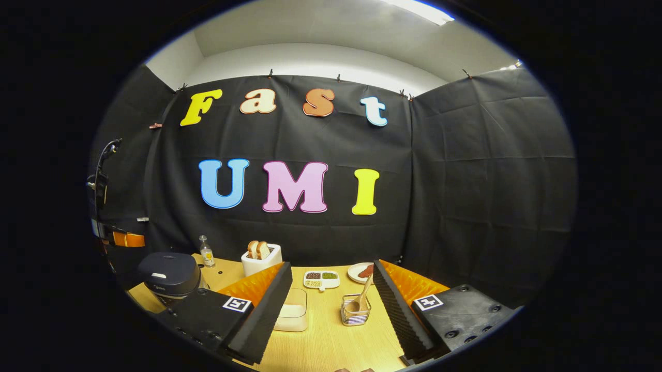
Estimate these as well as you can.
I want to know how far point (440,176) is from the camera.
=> 90.2 centimeters
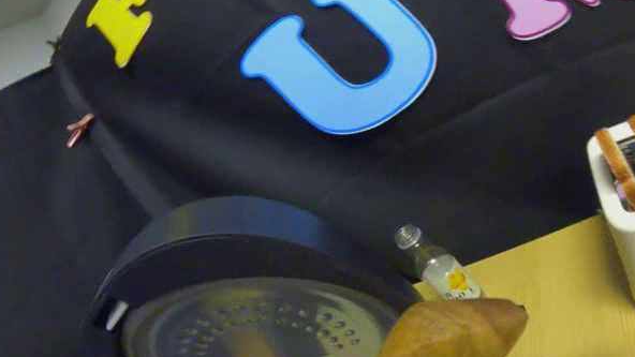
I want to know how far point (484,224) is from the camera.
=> 59.2 centimeters
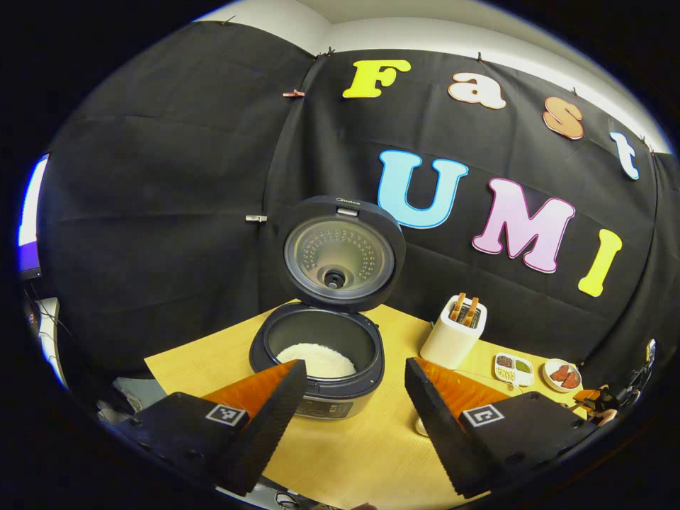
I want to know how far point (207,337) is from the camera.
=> 48.1 centimeters
